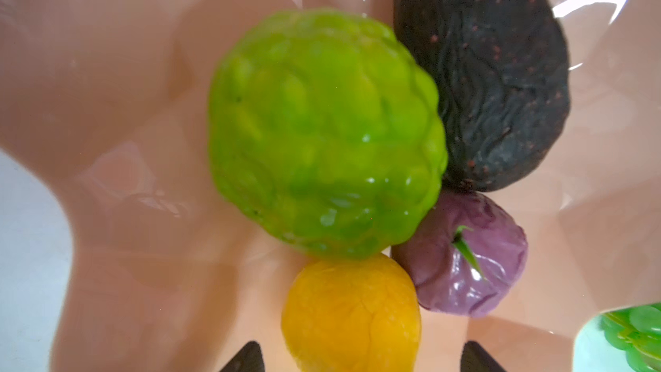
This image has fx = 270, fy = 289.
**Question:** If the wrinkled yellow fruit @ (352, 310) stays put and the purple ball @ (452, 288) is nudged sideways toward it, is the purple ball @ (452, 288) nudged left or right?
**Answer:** Left.

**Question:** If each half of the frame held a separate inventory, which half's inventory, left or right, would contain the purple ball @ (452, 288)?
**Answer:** Right.

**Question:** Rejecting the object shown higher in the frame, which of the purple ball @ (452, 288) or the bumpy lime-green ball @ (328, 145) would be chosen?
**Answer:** The purple ball.

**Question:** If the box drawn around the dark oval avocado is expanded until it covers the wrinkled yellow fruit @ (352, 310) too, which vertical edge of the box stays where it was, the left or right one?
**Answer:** Right.

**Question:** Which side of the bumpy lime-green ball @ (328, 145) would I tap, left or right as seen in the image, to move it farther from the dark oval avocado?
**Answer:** Right.

